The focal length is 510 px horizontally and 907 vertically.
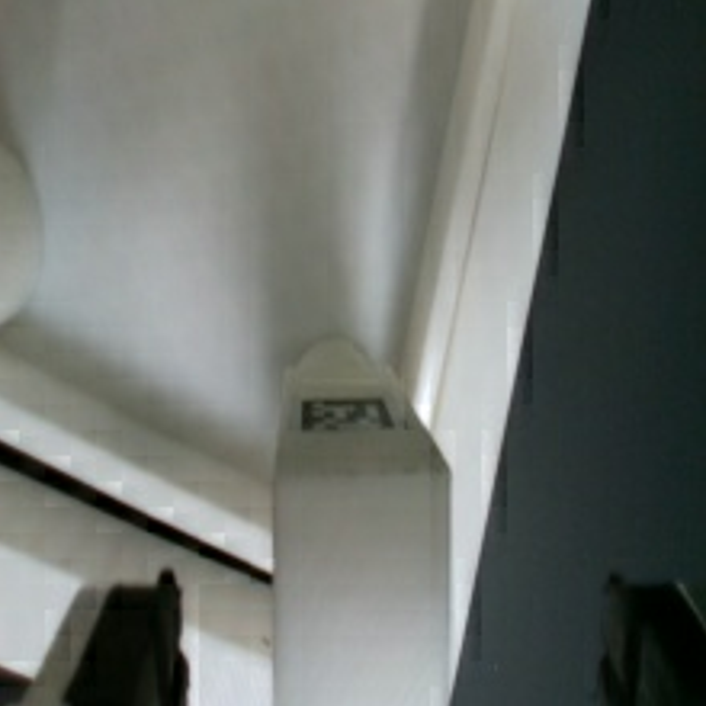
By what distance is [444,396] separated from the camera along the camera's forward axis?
14.9 centimetres

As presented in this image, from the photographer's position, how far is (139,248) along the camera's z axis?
161 mm

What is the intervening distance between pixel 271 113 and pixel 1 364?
0.307 ft

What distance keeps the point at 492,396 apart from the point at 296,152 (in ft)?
0.25

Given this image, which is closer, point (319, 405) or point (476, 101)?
point (319, 405)

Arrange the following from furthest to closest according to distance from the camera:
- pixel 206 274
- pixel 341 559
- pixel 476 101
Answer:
pixel 206 274 → pixel 476 101 → pixel 341 559

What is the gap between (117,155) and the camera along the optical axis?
0.519ft

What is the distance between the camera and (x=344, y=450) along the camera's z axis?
0.303ft

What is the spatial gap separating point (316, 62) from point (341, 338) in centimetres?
5.1

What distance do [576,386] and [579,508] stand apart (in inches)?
1.01

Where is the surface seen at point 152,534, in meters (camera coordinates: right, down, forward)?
(-0.063, 0.032, 0.160)

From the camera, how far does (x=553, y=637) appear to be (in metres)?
0.19

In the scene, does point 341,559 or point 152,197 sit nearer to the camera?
point 341,559

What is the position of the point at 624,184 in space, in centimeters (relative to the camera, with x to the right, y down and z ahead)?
(9.4, -3.3, 17.6)

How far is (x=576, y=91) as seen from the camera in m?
0.17

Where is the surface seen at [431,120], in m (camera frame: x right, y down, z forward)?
(0.026, -0.043, 0.165)

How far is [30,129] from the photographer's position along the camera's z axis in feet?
0.51

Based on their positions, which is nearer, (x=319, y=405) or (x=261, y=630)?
(x=319, y=405)

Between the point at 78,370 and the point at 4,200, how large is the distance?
0.03m

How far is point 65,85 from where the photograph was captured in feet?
0.51

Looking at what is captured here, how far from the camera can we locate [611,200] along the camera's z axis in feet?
0.58

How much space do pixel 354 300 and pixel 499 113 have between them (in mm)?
56

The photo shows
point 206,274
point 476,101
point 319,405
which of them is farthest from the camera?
point 206,274
